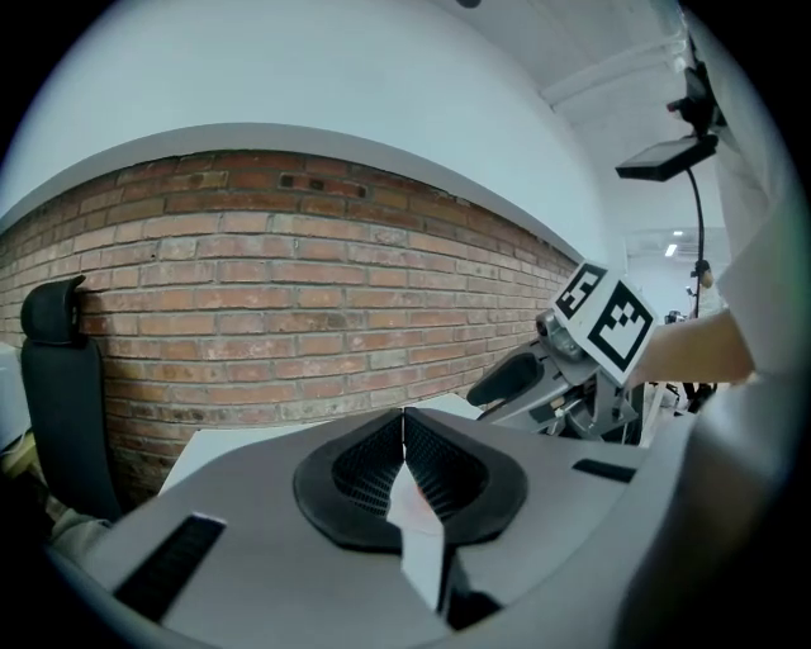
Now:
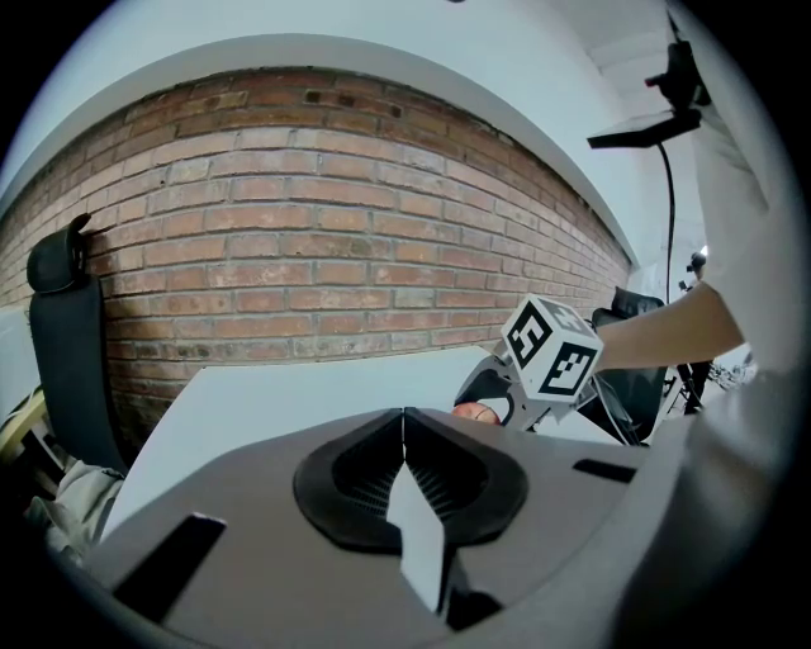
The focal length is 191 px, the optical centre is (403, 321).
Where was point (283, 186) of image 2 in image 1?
[264, 270]
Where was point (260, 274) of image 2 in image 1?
[248, 349]
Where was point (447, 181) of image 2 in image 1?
[411, 253]
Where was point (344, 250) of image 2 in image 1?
[321, 324]
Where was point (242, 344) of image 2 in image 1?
[234, 409]
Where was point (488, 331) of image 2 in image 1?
[462, 377]
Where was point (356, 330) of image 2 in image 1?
[337, 393]
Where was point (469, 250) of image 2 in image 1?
[435, 310]
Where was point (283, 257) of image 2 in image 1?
[267, 334]
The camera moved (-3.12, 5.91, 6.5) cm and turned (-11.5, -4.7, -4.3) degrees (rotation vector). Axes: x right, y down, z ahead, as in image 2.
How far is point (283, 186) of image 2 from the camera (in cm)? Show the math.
Same point in image 1: (264, 270)
Lens distortion: too large to triangulate
Depth ≈ 30.6 cm
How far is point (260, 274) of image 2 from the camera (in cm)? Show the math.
Same point in image 1: (248, 349)
Lens distortion: too large to triangulate
Depth ≈ 34.6 cm
